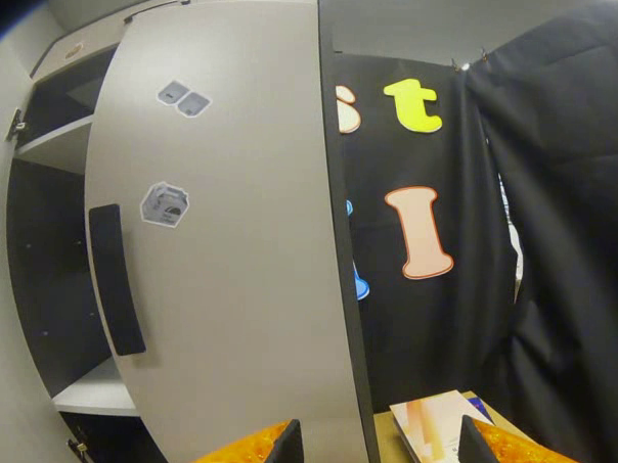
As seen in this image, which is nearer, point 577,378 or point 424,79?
point 577,378

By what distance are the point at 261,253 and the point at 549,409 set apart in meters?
1.018

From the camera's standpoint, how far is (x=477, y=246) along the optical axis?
915mm

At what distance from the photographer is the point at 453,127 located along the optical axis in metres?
1.006

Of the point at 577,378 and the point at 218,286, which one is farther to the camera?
the point at 577,378

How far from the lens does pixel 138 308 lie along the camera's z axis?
28.7cm

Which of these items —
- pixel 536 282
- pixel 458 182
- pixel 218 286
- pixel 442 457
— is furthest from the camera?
pixel 458 182

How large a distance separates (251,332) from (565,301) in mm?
826

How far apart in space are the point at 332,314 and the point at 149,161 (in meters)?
0.266

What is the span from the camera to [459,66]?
1062 millimetres

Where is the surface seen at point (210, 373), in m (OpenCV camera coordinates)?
(-0.111, 0.160, 0.300)

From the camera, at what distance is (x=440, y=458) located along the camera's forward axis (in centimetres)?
40.8

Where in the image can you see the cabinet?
(60, 248)

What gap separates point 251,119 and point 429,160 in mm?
774

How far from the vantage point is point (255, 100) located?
327 millimetres

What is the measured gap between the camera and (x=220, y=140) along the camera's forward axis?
318 millimetres

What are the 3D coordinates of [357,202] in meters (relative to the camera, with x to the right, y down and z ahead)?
(0.130, -0.090, 0.879)

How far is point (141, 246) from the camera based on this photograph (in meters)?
0.292
